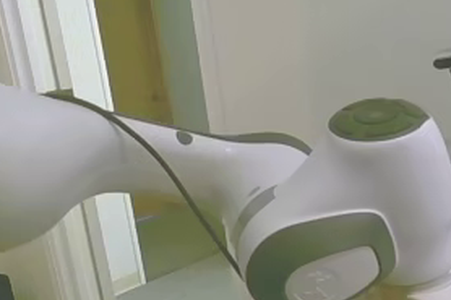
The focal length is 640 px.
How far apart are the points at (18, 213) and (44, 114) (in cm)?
6.4
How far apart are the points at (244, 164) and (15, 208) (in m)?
0.205
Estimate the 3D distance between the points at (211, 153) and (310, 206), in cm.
12.0
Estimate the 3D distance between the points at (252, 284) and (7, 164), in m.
0.186
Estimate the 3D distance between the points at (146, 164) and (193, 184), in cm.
4.5
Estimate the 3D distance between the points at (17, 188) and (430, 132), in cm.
27.2
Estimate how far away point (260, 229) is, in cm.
45.5
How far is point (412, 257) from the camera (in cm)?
47.9
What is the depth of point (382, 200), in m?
0.445
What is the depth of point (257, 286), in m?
0.460
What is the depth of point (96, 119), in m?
0.450
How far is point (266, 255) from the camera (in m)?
0.446
